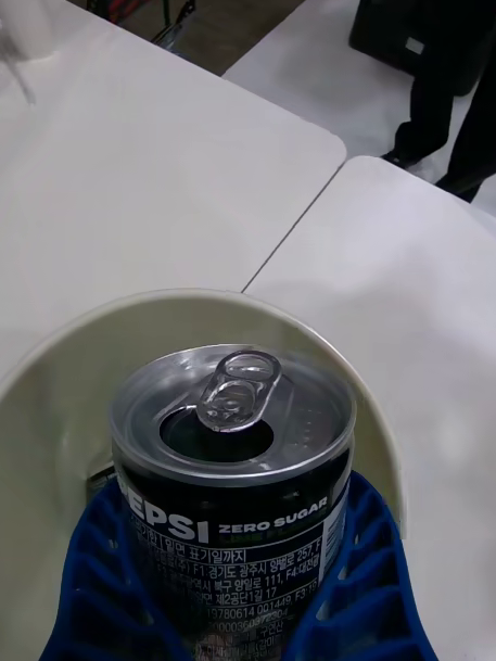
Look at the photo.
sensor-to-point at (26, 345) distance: 452 mm
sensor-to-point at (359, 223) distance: 548 mm
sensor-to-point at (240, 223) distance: 536 mm
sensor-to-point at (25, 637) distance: 196 mm
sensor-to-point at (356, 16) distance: 1868 mm
